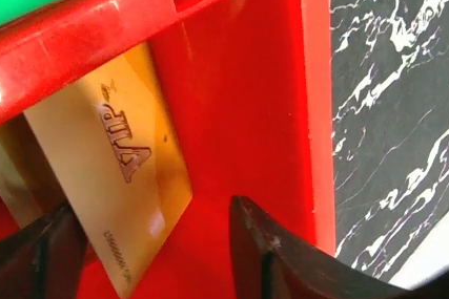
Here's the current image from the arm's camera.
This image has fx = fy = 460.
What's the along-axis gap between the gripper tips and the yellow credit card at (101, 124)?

8 millimeters.

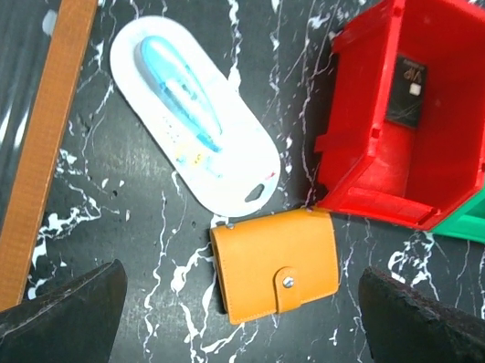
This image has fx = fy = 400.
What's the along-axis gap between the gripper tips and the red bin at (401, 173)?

200 millimeters.

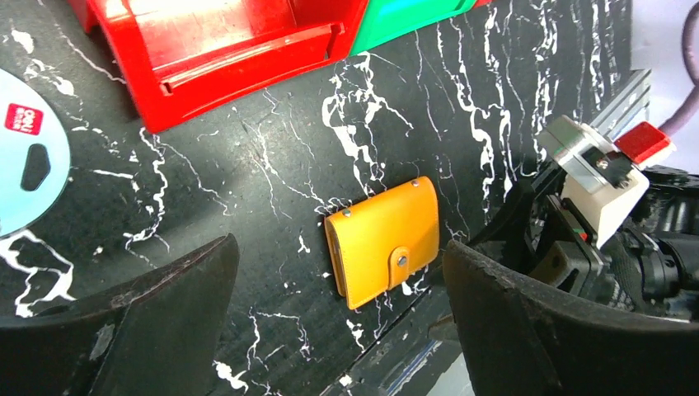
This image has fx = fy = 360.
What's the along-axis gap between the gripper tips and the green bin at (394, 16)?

137 millimeters.

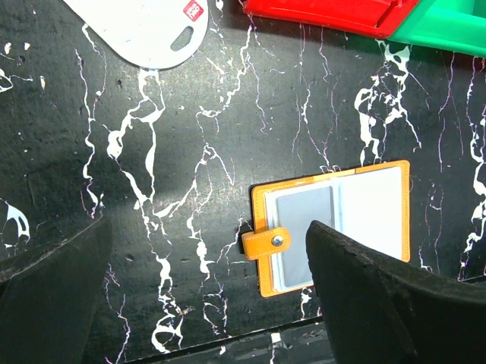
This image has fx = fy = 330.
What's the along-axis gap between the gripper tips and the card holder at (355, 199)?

100 millimeters.

